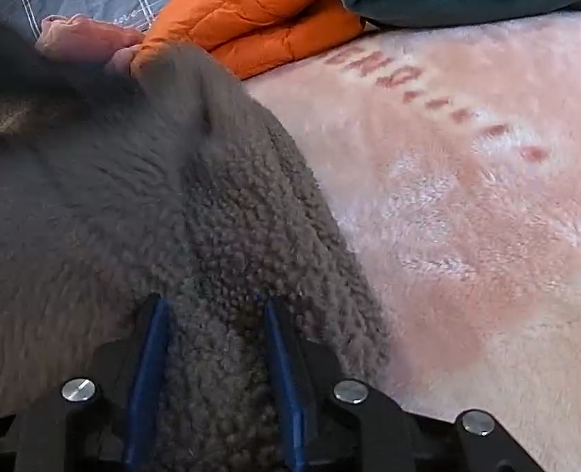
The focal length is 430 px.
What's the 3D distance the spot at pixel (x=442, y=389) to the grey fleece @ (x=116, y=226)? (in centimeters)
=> 13.4 centimeters
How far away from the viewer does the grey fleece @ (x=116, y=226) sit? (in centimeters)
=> 14.4 centimeters
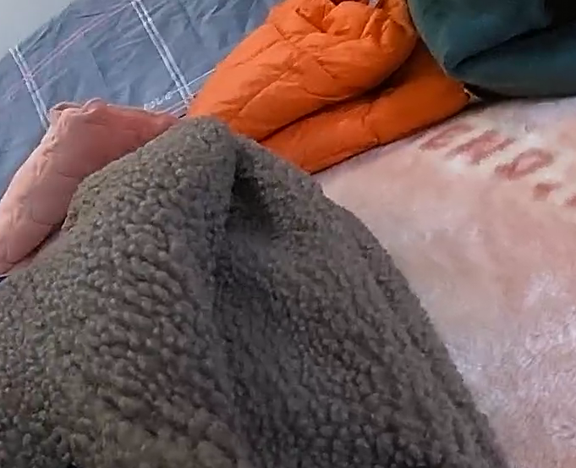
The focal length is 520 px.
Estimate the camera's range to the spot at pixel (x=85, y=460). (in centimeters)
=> 9.4 centimeters
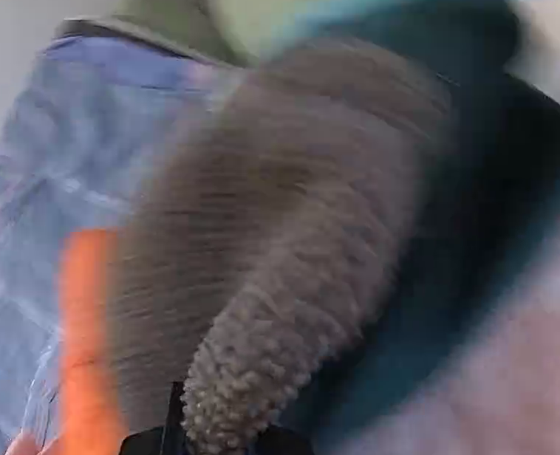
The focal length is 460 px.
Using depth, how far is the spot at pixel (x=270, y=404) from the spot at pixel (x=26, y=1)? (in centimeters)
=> 141.0 centimeters
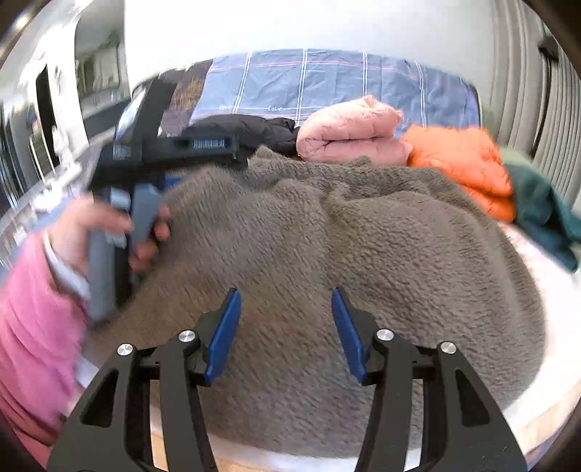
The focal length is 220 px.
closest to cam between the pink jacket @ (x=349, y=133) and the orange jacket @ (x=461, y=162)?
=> the orange jacket
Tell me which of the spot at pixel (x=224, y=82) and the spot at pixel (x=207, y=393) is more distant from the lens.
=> the spot at pixel (x=224, y=82)
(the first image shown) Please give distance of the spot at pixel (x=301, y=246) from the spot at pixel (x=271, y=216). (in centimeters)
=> 1.6 centimeters
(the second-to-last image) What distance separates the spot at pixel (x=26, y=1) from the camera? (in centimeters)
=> 106.7 centimeters
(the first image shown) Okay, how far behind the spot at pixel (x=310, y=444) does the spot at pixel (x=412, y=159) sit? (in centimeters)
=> 13.9 centimeters
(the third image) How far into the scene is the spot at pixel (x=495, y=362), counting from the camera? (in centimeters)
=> 16.8 centimeters
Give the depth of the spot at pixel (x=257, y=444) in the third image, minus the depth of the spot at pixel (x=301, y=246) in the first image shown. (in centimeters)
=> -5.2 centimeters
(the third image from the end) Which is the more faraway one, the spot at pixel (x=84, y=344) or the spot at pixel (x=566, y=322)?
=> the spot at pixel (x=566, y=322)
